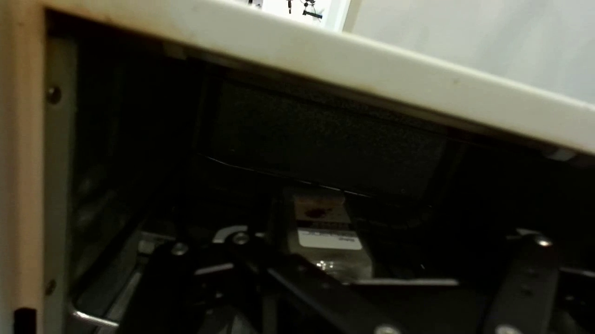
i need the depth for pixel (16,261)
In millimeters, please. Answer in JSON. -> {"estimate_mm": 116}
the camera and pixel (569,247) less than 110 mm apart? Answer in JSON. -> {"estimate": false}
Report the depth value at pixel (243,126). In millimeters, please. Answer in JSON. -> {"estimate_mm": 340}
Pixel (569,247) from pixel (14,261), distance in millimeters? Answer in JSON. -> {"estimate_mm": 285}
